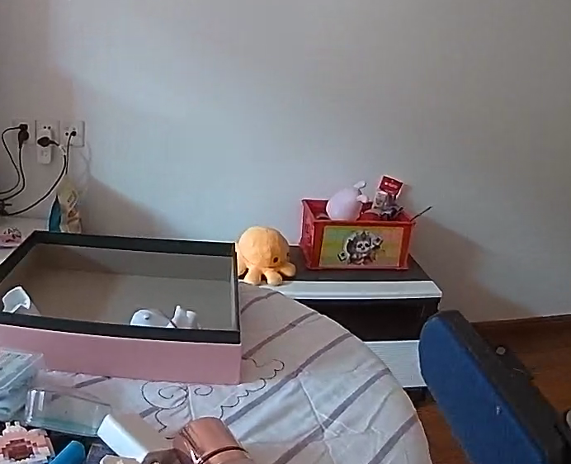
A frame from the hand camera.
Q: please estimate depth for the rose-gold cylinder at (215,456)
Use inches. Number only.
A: 13.0
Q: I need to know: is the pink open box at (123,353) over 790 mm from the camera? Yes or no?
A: No.
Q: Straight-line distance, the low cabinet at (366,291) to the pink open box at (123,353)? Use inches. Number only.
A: 41.6
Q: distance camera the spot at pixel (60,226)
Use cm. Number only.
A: 143.6
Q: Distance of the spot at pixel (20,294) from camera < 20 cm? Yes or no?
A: No.
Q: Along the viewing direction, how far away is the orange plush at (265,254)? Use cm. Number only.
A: 142.6
